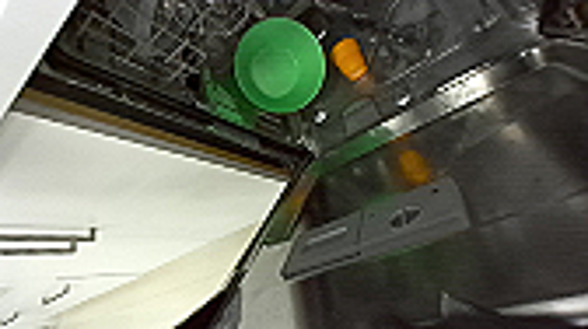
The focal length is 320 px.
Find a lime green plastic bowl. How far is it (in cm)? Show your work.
Location: (278, 57)
Opposite edges: (236, 64), (323, 64)
Size in the image = 323 - 236 = 87 px
True size ≈ 20.0 cm
Distance from the camera = focal length × true size / size in the image = 320 × 20.0 / 87 = 73.6 cm
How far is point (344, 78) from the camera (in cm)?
73.4
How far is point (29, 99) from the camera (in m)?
0.38
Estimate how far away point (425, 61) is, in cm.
65.5
